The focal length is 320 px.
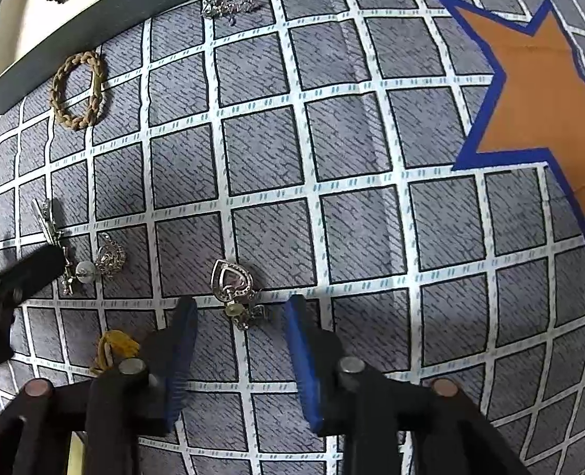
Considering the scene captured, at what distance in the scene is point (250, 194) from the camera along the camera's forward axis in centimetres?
14.0

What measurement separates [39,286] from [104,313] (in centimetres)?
4.4

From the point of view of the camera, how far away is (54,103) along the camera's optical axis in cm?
15.0

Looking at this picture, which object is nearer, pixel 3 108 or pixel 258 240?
pixel 258 240

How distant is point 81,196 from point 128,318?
0.075 metres

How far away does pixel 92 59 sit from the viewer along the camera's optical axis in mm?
147

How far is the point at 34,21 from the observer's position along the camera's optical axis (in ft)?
0.535

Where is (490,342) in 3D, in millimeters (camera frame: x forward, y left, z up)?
(125, -95, -49)

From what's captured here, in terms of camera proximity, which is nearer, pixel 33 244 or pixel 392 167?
pixel 392 167

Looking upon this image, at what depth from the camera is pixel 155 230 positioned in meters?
0.146

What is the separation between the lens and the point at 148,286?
0.146 meters

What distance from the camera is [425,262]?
0.423 feet

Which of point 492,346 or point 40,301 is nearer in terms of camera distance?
point 492,346

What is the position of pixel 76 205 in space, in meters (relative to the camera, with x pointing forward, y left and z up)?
(0.153, 0.122, 0.018)

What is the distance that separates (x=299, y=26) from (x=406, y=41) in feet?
0.178

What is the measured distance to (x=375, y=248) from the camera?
0.435ft

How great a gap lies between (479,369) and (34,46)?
305 millimetres

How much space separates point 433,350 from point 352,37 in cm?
14.9

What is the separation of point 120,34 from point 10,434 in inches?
8.41

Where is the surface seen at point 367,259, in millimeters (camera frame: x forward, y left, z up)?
(133, -32, -9)

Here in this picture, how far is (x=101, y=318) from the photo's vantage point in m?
0.150
